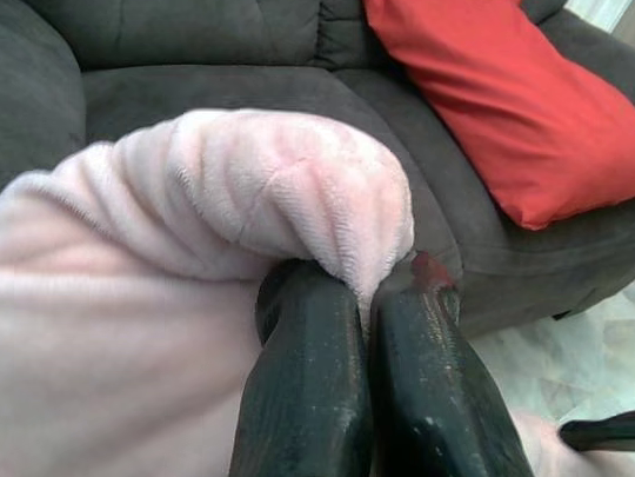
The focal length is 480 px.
| the spot at pixel column 543, row 395 depth estimate | 105 centimetres |
| nearer to lens (the spot at pixel column 265, row 315 / the spot at pixel column 215, row 372) | the spot at pixel column 265, row 315 |
| the spot at pixel column 235, row 213 depth from viewpoint | 9 centimetres |
| the spot at pixel column 119, row 429 → the spot at pixel column 29, row 349 length | 3 centimetres |
| the spot at pixel column 119, row 429 range from camera | 10 centimetres |
| deeper of the spot at pixel column 29, row 349 and the spot at pixel column 500, row 32 | the spot at pixel column 500, row 32 |
| straight-line distance the spot at pixel column 500, row 32 to the spot at pixel column 543, row 395 | 77 centimetres |
| distance between the spot at pixel column 265, row 315 and the spot at pixel column 215, row 372 | 3 centimetres |
